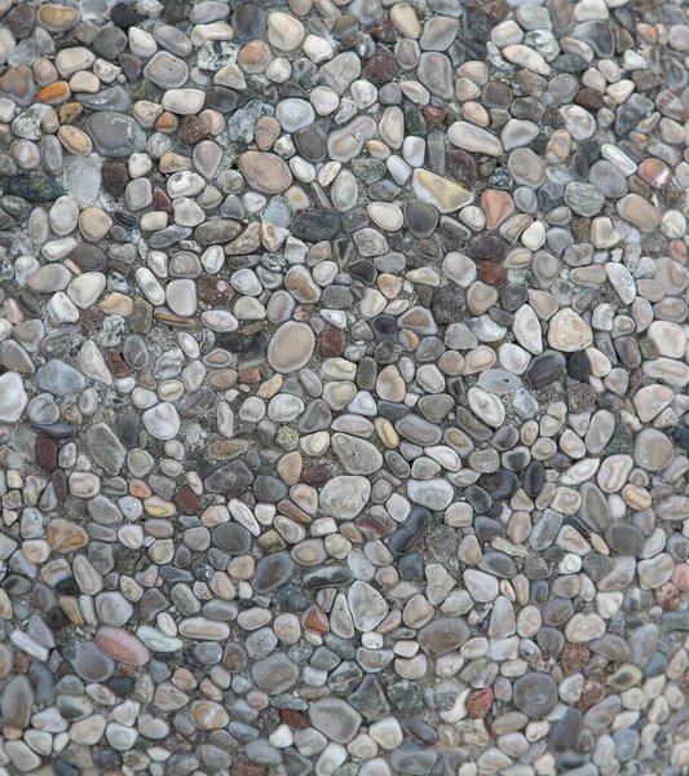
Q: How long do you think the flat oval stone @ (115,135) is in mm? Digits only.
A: 26
